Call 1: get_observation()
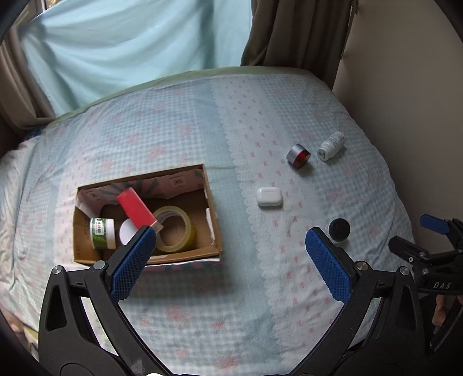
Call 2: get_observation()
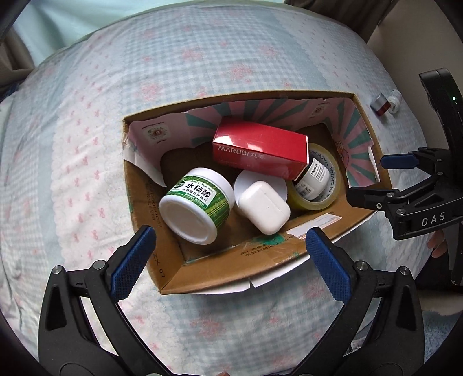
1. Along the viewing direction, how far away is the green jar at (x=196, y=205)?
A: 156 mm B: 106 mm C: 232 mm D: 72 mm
A: 156 mm
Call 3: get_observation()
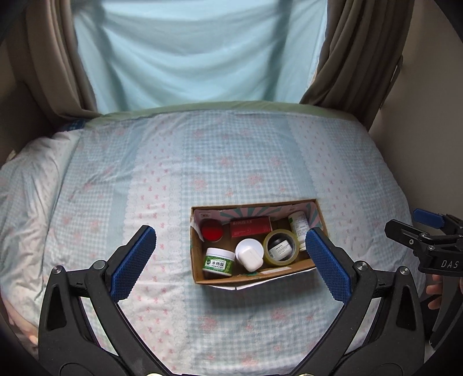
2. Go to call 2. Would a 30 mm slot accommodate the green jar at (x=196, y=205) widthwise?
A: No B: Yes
A: No
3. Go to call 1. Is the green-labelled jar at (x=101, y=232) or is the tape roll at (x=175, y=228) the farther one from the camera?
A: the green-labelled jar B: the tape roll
B: the tape roll
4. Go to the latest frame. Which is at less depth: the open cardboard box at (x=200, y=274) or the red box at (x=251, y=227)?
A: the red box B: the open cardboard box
B: the open cardboard box
